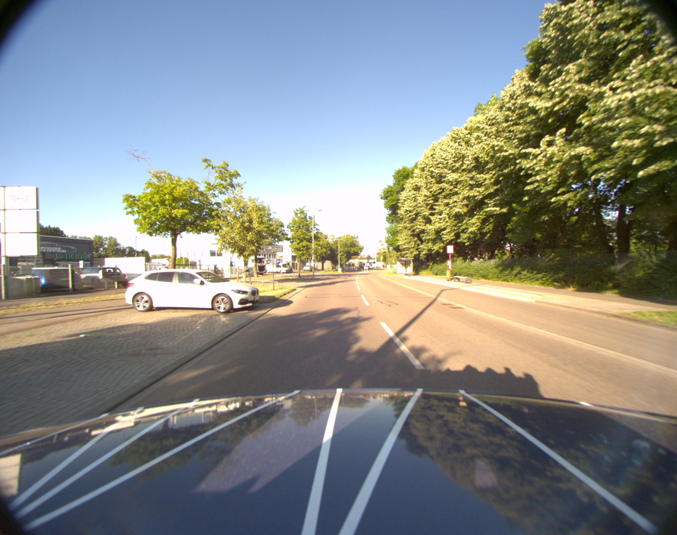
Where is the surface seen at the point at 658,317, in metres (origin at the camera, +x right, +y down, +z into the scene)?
(8.67, 1.27, 6.46)

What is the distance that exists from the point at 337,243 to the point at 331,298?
5320cm

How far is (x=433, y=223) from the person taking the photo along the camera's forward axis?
93.7 feet

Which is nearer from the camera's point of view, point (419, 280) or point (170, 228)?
point (170, 228)

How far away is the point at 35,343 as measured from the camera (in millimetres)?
5225

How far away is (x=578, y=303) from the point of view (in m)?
8.93

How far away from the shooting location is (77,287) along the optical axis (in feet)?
42.0

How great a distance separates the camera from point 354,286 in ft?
59.1

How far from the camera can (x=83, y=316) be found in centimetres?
791

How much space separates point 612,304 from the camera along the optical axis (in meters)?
8.50

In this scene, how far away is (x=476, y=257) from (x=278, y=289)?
964 inches

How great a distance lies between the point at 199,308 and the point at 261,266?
120 ft

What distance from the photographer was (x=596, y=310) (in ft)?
24.8

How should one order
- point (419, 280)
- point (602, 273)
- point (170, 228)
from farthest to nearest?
point (419, 280)
point (170, 228)
point (602, 273)

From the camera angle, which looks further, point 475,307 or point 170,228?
point 170,228

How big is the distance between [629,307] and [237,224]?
16.3 metres

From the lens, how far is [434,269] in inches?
1237

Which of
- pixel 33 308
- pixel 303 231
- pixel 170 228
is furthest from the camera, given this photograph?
pixel 303 231

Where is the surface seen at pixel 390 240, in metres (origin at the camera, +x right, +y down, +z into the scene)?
(8.84, -5.16, 41.20)

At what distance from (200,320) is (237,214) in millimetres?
7705

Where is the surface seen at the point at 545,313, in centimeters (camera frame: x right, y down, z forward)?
(694, 145, 803)

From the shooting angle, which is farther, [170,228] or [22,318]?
[170,228]

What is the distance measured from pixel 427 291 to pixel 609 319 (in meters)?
8.68
